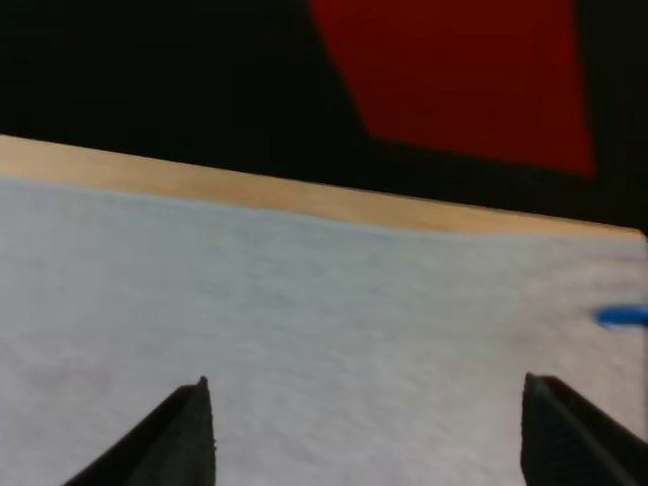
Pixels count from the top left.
<question>Tell me: the point at x=400, y=59 or the point at x=191, y=287, which is nearer the camera?</question>
<answer>The point at x=191, y=287.</answer>
<question>i need the depth for the point at x=631, y=403
(in millimeters)</question>
<answer>406mm.</answer>
<question>Give the depth of the point at x=338, y=222 relative to the camera. (in millimeters)</question>
<answer>479mm.</answer>
<question>How far apart, point to point, are the point at x=191, y=287 and the point at x=631, y=403 (millimeters)?</question>
<answer>313mm.</answer>
<question>distance camera the point at x=385, y=359
(in millimeters)</question>
<answer>426mm.</answer>
<question>From where the camera sits, does the point at x=162, y=449 lie nearer than the point at x=127, y=88?</question>
<answer>Yes.</answer>
